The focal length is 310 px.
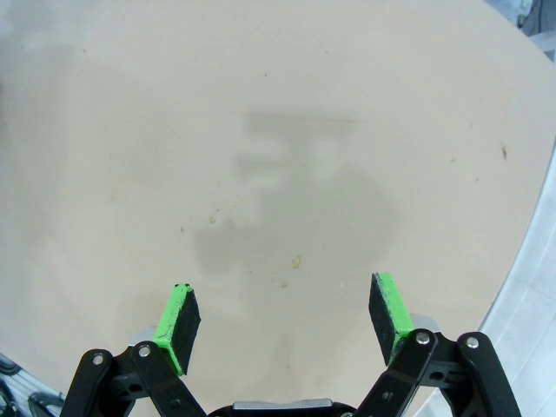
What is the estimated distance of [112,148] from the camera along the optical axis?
0.771ft

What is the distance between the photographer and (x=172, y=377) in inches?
3.07

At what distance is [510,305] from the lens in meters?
0.365

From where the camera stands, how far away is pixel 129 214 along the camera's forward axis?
248 mm

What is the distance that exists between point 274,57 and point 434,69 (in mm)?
141

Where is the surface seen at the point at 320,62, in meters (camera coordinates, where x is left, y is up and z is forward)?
(-0.033, 0.121, 0.230)

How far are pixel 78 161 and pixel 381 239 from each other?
27.6cm

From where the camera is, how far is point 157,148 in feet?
0.779

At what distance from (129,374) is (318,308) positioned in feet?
0.698

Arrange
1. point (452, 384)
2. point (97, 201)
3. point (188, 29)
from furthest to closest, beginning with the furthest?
point (97, 201) > point (188, 29) > point (452, 384)

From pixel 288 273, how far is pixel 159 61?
0.685ft

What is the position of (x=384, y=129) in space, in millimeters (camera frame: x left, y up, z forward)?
(-87, 71, 244)

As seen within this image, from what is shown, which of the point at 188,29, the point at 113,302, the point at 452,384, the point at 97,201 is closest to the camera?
the point at 452,384

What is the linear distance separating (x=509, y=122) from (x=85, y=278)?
44.3 cm

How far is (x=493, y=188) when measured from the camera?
0.260m

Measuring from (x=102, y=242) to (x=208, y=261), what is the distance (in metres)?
0.100

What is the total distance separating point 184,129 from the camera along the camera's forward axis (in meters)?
0.236

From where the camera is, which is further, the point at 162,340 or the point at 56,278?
the point at 56,278

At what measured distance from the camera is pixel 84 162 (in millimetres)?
235

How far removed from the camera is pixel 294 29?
223 millimetres

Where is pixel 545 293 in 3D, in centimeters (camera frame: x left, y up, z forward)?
(-40.1, -11.8, 34.0)

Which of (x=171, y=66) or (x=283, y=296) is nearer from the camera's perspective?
(x=171, y=66)
